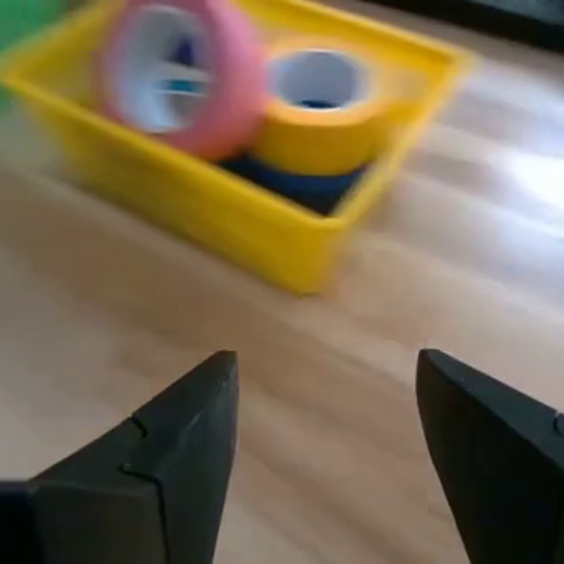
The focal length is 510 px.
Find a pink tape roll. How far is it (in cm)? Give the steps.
Position in the image: (157, 24)
Endpoints: (97, 79), (265, 79)
Size in pixels = 265 - 97 = 168 px
Real size ≈ 6.4 cm
Depth = focal length · real size / size in pixels = 510 · 6.4 / 168 = 19.4 cm
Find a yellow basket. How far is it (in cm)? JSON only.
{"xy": [274, 237], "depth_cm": 17.3}
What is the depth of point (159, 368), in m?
0.18
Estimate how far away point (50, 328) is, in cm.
19.4
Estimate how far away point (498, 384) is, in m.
0.09
